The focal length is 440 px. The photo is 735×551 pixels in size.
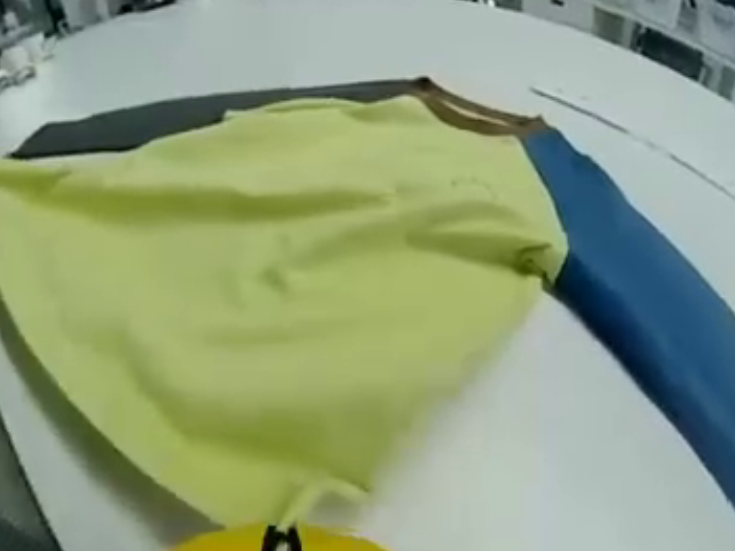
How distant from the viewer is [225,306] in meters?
0.21

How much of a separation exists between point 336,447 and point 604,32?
8.650 ft

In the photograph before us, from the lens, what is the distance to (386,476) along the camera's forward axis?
0.16 m

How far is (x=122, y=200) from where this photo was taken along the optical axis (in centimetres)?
25.3

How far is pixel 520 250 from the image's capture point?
0.797 feet

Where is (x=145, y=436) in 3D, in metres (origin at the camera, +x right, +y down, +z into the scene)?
(-0.089, 0.065, 0.156)

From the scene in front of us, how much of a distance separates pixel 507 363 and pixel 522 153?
20.6 cm

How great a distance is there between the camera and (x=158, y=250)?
239mm

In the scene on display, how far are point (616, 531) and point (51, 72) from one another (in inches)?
44.90

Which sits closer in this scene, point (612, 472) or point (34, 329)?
point (612, 472)

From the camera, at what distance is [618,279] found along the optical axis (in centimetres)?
23.0

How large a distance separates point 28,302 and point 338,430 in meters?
0.19

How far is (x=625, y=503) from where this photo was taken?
0.482ft

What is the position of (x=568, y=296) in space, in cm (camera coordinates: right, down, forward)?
(11.3, 0.8, 23.1)

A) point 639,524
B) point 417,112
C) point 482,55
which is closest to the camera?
point 639,524

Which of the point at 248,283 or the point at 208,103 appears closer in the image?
the point at 248,283

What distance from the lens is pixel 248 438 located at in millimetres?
157

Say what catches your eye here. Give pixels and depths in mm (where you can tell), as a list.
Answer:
- blue sleeve (692, 373)
- brown collar (478, 109): 393 mm
